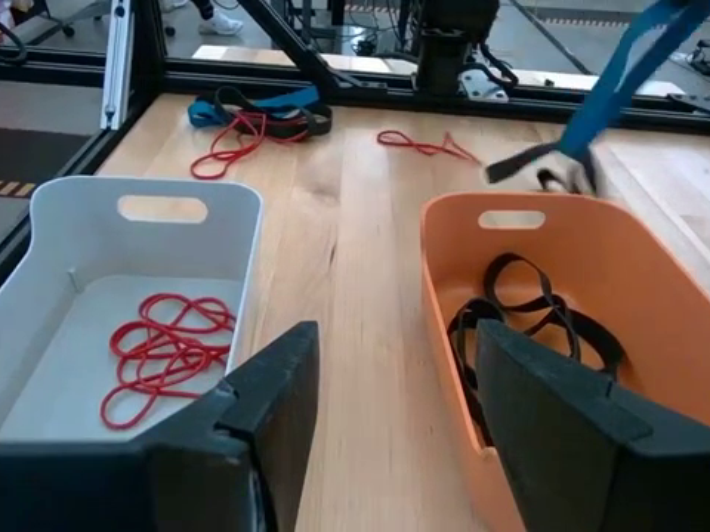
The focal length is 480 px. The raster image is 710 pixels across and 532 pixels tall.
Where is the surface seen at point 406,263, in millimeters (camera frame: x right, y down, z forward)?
(40, -2, 381)

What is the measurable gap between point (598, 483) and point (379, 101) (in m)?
0.582

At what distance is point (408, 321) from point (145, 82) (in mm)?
449

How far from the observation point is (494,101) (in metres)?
0.593

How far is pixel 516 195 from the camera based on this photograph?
32.4 cm

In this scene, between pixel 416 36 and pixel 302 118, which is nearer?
pixel 302 118

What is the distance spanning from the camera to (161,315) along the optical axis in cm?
31.6

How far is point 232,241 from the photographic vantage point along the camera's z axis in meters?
0.323

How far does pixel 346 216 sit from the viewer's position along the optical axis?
424 millimetres

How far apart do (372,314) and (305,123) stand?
26.7cm

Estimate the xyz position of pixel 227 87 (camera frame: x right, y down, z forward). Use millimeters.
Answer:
(-143, -199, 533)

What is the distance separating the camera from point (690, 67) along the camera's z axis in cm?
338.6

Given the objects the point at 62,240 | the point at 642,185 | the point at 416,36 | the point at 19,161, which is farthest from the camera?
the point at 19,161

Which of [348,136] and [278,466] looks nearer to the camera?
[278,466]

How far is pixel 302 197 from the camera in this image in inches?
17.35

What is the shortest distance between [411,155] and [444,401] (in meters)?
0.301

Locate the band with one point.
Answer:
[614,82]

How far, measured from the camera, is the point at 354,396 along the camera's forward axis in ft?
0.941
